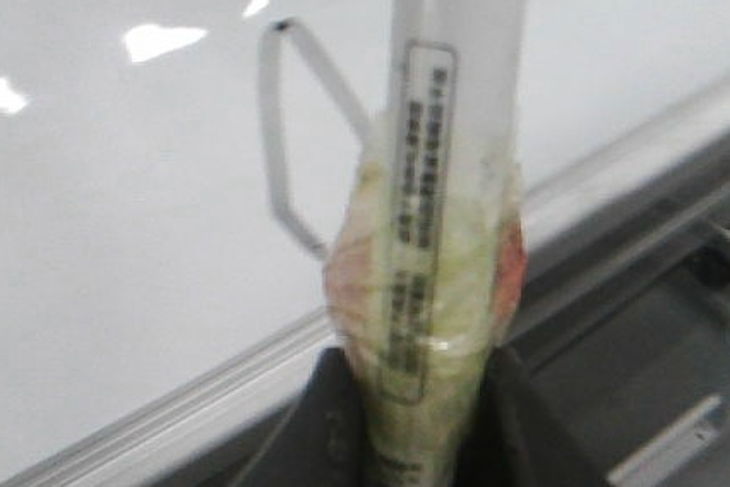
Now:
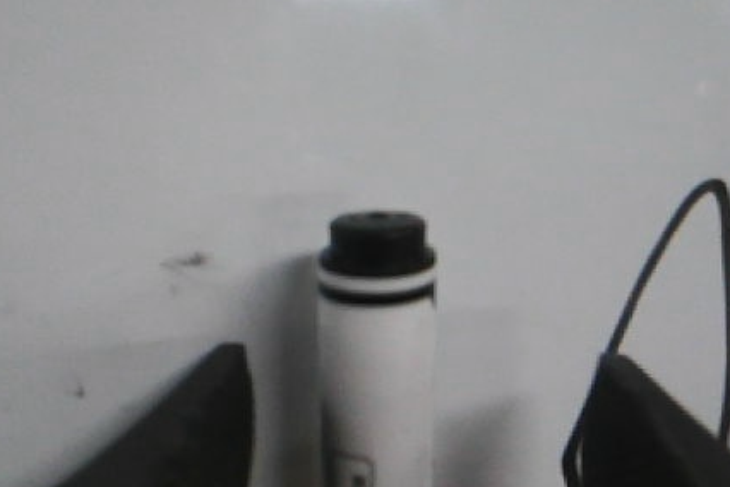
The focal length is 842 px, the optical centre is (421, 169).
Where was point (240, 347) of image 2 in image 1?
on the gripper
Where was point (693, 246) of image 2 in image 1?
[293, 54]
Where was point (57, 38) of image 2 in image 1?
out of view
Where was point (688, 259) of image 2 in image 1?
[294, 63]
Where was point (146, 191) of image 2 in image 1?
out of view
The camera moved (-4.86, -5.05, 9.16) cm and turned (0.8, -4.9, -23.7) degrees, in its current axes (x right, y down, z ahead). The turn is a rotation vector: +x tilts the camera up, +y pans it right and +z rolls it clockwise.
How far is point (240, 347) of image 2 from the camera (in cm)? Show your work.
In image 1: it moves with the camera, so can't triangulate
Depth by eye: about 11.0 cm
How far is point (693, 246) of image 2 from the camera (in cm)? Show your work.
In image 1: (293, 54)
Lens distortion: small
Without the rotation = (293, 54) rotated by (-0.8, 4.9, 23.7) degrees = (418, 40)
Shift in x = 418 - 693 = -275 px
Pixels from centre = 418 - 421 = -3 px
Depth = (focal length * move right - pixels from centre * move ahead) / shift = (842 * (-4.86) - (-3) * 9.16) / (-275) = (-4092.12 - (-27.48)) / (-275) = -4064.64 / (-275) = 14.8 cm
